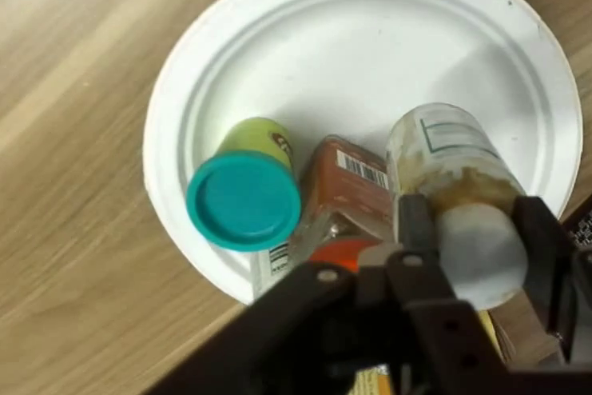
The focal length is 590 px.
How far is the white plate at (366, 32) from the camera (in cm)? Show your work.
Physical size ~ 20.8 cm
Edge pixels: (144, 167), (560, 48)
Size in the image = sqrt((560 - 144)**2 + (167 - 48)**2) = 433 px
Distance from the camera = focal length * physical size / size in the image = 590 * 20.8 / 433 = 28.3 cm
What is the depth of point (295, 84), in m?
0.29
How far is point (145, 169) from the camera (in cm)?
29.0
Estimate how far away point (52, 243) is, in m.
0.33
